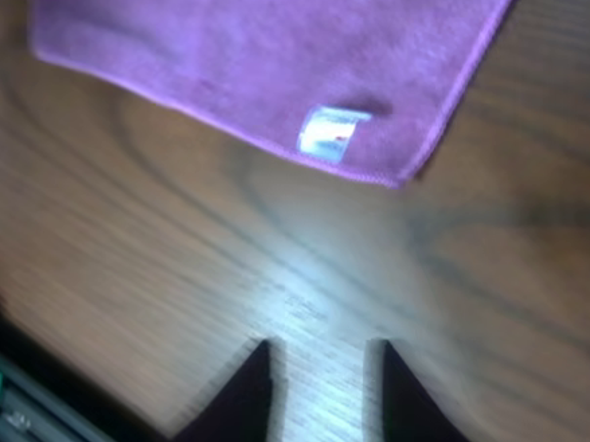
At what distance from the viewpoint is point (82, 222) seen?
0.895 feet

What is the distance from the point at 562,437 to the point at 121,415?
0.757ft

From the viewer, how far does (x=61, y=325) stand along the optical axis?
0.929ft

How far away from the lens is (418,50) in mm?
177

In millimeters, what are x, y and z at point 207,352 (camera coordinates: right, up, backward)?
(-46, -70, -235)

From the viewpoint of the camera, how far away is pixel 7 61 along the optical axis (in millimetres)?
298

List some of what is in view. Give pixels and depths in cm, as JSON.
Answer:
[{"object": "little white tag", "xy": [331, 130], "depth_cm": 19.1}]

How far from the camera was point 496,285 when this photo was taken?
173mm

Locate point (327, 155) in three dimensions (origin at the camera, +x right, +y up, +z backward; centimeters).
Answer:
(1.5, 3.0, -19.5)

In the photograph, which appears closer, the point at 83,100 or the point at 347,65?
the point at 347,65

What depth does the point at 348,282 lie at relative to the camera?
0.200 metres

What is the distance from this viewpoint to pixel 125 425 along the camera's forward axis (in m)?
0.261

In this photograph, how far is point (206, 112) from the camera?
221 millimetres

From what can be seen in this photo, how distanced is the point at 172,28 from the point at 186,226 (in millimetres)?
104

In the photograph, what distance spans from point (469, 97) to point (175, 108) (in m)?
0.148

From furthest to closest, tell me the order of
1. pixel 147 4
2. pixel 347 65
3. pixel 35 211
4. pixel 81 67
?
pixel 35 211, pixel 81 67, pixel 147 4, pixel 347 65

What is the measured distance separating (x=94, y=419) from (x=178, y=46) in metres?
0.215

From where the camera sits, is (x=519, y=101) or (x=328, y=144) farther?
(x=328, y=144)
